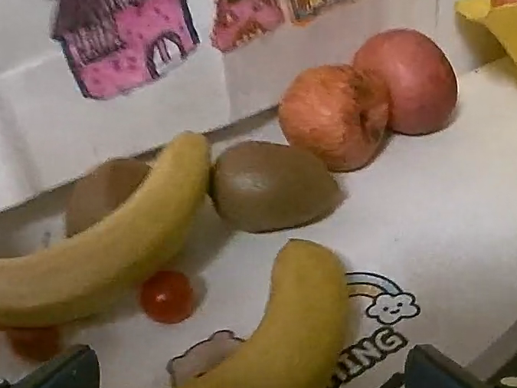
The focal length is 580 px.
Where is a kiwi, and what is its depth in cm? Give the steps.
Position in the image: (264, 187)
Edge pixels: (276, 143), (276, 230)
Size in pixels = 230 - 143 = 87 px
Actual size ≈ 4.5 cm
Distance = focal length × actual size / size in pixels = 580 × 4.5 / 87 = 30.0 cm
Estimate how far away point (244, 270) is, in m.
0.291
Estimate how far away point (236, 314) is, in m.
0.267
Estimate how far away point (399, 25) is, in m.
0.388
